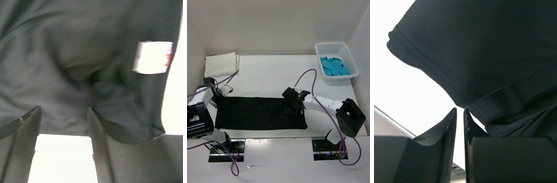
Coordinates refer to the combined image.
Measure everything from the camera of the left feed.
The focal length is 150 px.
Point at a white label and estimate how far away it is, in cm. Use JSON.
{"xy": [152, 57], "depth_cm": 14.0}
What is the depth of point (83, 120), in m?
0.203
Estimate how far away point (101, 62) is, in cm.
14.9
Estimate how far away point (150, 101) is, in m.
0.168
